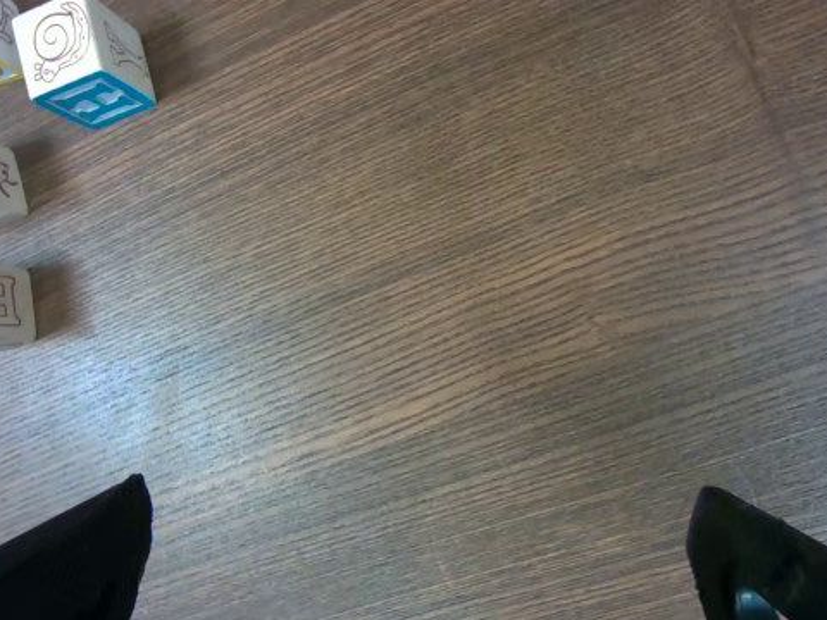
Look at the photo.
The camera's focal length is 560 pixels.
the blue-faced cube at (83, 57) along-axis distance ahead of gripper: 0.134 m
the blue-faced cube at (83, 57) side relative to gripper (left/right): left
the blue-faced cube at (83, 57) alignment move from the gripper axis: 0.116 m left, 0.070 m up
